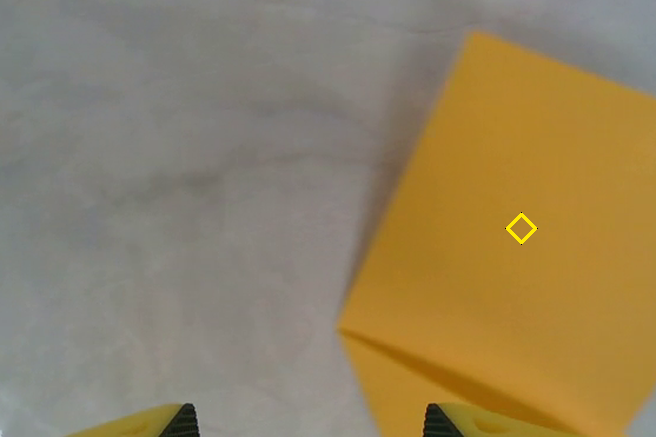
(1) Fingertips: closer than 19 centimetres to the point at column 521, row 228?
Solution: yes
